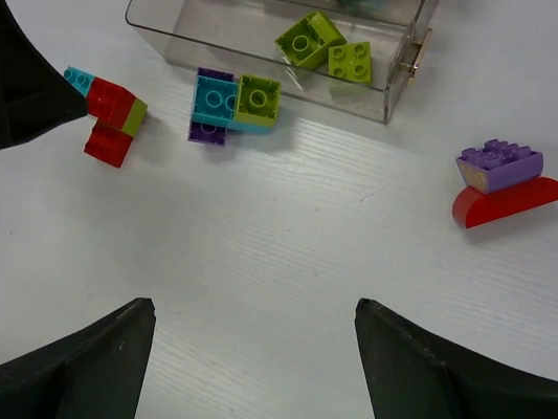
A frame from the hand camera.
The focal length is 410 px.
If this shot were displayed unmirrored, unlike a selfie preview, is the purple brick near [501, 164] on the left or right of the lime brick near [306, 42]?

right

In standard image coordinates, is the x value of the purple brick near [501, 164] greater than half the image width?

yes

